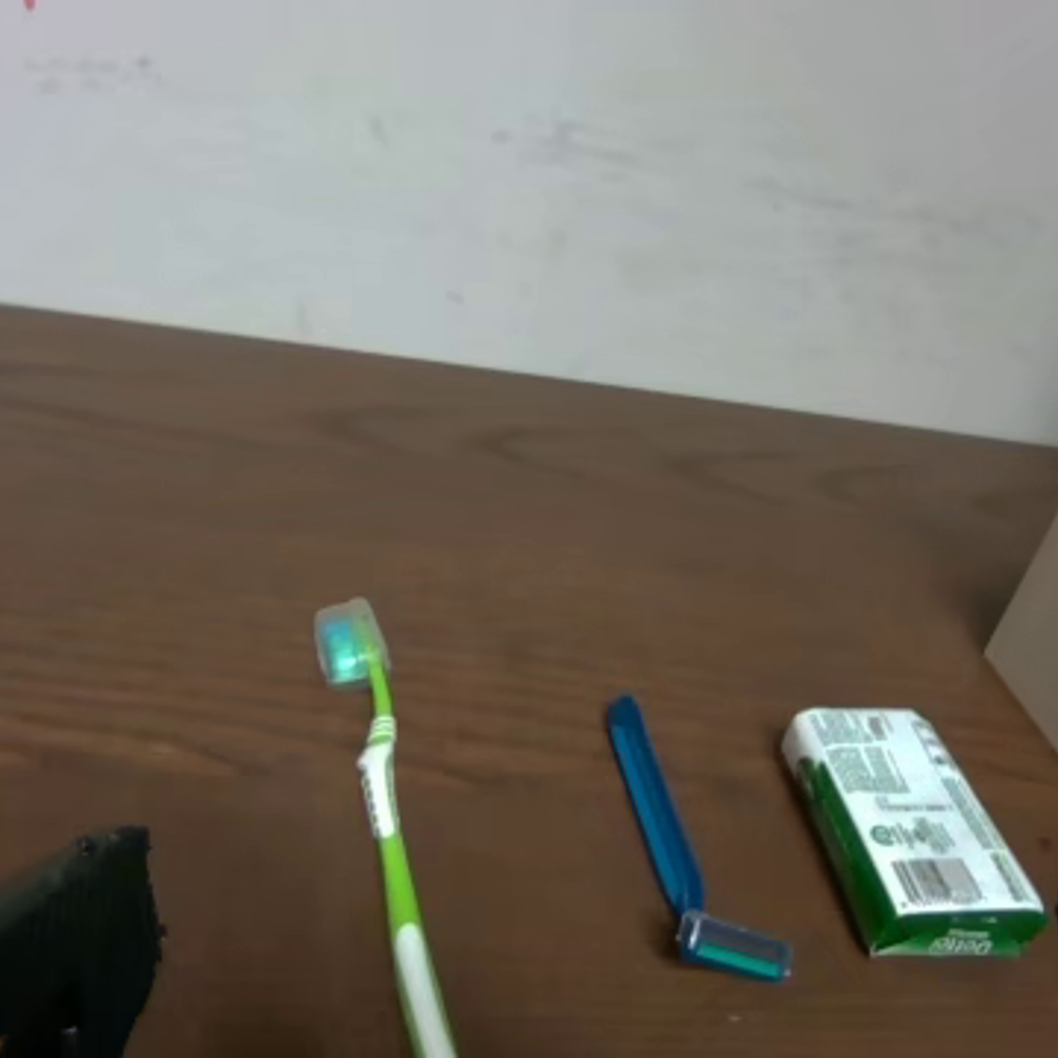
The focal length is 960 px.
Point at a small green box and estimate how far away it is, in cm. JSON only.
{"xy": [941, 894], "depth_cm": 28.5}
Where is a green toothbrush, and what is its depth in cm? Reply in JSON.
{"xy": [354, 650], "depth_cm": 34.5}
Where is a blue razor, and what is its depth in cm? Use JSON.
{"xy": [718, 944], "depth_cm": 27.4}
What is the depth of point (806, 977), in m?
0.28
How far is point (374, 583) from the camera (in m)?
0.40
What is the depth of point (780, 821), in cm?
33.4
